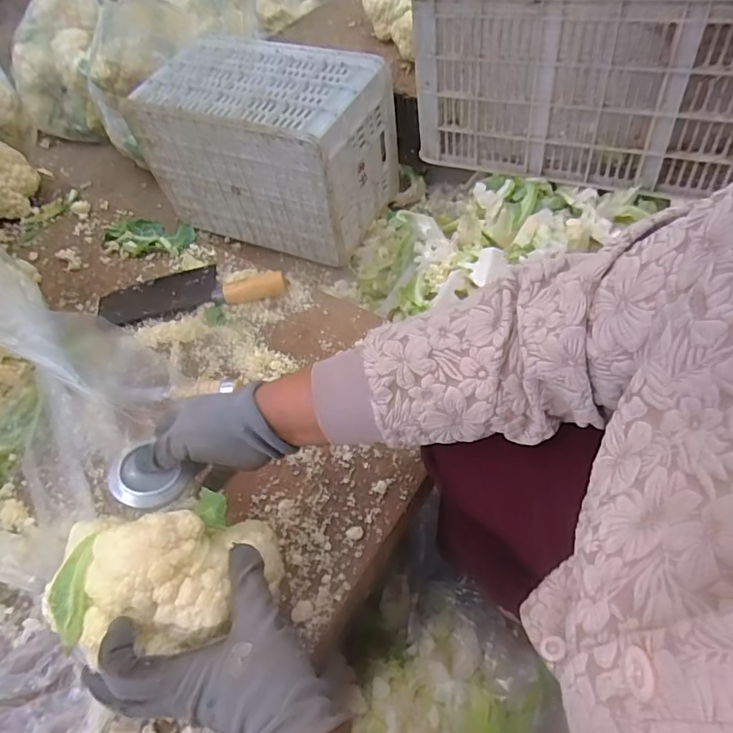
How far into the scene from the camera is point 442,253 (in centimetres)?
74.5

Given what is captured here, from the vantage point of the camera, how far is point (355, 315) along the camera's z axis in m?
0.649

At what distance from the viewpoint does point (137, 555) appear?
31.9 cm

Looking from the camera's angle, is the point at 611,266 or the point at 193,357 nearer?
the point at 611,266

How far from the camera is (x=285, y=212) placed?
41.97 inches

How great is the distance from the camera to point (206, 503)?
1.219 ft

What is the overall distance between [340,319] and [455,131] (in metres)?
0.383

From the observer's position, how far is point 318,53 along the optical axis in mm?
991

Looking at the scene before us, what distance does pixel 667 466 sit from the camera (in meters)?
0.220

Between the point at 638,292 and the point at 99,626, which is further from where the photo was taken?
the point at 99,626

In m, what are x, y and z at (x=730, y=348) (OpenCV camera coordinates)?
(0.139, -0.007, 0.194)

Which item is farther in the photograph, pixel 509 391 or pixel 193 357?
pixel 193 357

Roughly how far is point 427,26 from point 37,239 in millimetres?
660

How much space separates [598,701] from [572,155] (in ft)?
2.457

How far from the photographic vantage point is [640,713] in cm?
17.5

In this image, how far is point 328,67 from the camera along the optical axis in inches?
38.52

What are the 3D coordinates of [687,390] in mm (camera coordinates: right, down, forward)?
(137, 10, 218)

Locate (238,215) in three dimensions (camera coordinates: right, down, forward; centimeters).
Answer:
(-28.3, -33.5, 112.7)

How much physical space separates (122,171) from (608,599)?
1511 millimetres

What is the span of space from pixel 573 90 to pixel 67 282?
2.444 ft

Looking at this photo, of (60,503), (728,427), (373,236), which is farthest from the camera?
(373,236)

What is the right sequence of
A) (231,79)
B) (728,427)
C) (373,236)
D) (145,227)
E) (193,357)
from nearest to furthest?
(728,427) < (193,357) < (145,227) < (231,79) < (373,236)

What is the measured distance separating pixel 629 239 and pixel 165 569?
1.112 ft
